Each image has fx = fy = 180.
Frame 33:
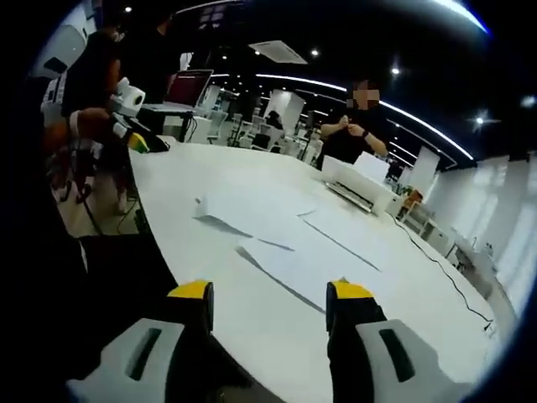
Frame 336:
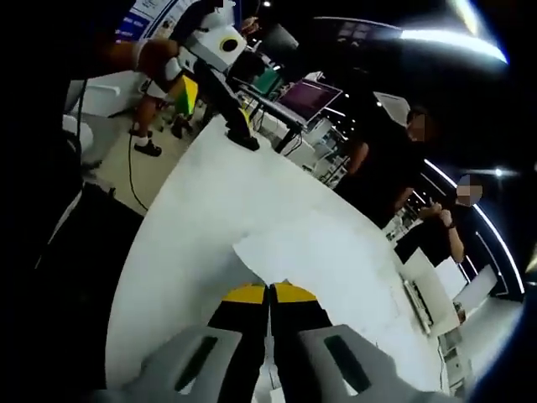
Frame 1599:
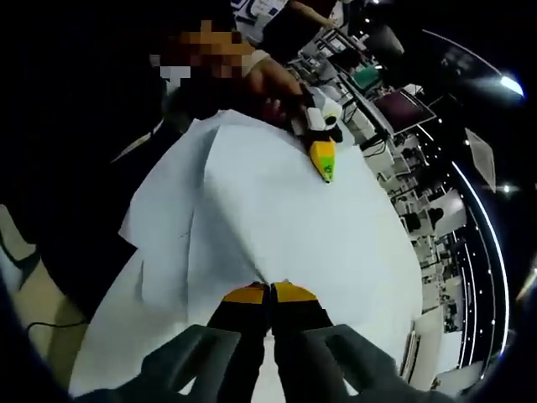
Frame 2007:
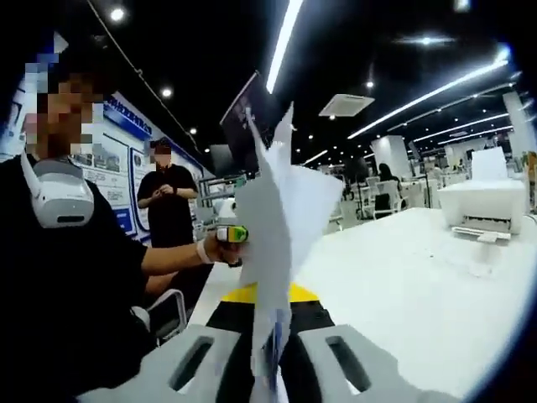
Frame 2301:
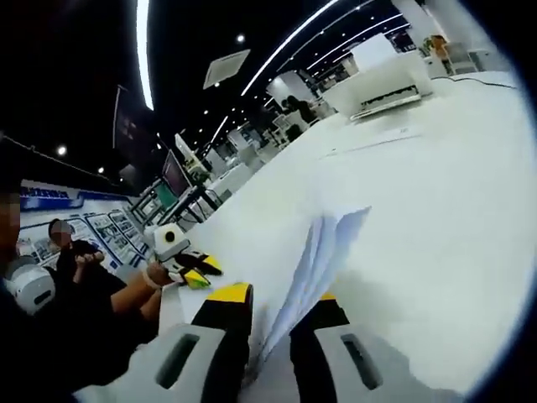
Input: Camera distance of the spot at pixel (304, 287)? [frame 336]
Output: ~20.3 cm
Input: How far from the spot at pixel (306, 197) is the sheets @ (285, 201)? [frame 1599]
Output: ~3.2 cm
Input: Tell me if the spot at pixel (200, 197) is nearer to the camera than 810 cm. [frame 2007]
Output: yes
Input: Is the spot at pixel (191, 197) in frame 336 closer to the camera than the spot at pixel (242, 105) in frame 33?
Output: yes
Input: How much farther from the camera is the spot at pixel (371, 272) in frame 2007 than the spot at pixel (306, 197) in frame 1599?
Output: 15.3 cm
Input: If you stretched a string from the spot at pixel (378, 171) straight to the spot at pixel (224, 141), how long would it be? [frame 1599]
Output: ~208.7 cm
